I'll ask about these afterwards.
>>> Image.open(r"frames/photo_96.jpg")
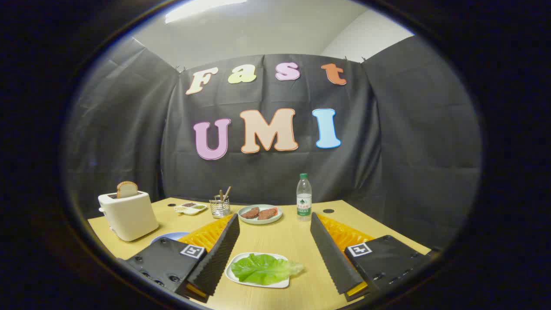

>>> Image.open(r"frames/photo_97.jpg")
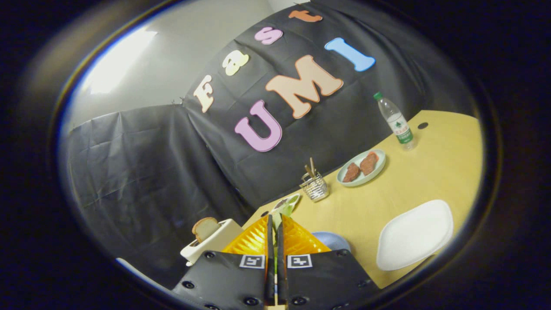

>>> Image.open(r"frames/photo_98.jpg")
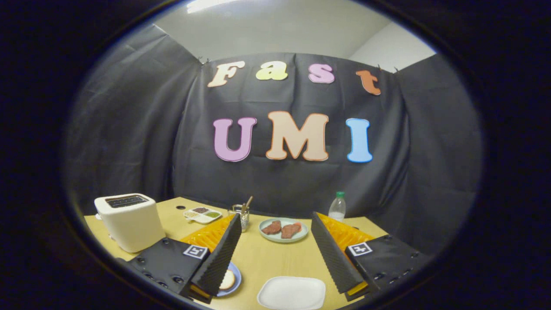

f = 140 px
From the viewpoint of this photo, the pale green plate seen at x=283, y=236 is 47.6cm away.
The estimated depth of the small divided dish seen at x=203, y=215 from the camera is 59.7cm.
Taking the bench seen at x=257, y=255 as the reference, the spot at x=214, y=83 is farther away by 67.9cm.
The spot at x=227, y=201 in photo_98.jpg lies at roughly 89.8cm from the camera.
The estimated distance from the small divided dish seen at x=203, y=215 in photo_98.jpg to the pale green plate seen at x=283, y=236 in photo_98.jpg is 41.9cm.
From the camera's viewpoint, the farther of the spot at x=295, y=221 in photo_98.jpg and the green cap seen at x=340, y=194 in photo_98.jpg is the spot at x=295, y=221 in photo_98.jpg.
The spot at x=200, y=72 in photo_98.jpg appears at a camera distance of 103.4cm.
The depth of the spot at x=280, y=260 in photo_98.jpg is 33.3cm.
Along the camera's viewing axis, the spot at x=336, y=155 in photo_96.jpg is 91.5cm out.
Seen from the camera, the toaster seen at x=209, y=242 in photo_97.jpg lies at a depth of 27.3cm.
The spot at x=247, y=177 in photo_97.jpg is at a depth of 109.1cm.
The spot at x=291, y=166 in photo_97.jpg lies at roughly 94.4cm from the camera.
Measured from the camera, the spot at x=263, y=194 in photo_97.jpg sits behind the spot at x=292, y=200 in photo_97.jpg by 39.6cm.
